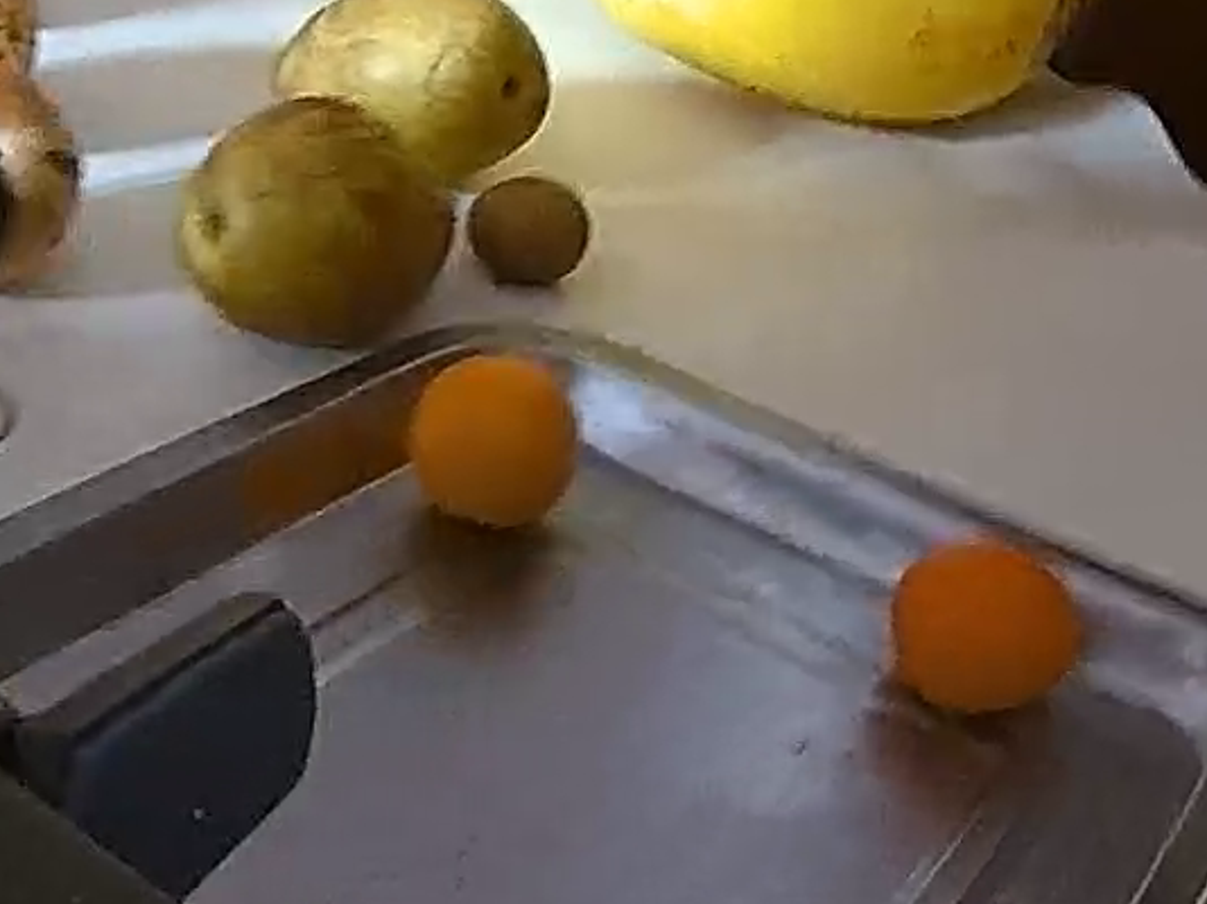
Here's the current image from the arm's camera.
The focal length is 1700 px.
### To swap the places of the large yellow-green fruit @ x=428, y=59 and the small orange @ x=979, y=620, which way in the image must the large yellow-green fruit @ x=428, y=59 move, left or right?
right

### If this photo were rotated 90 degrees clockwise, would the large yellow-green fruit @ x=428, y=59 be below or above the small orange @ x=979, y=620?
above

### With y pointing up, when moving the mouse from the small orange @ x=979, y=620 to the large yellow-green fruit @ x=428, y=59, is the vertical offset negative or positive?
positive

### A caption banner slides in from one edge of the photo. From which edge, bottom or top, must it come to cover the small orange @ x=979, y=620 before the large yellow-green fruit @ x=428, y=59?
bottom

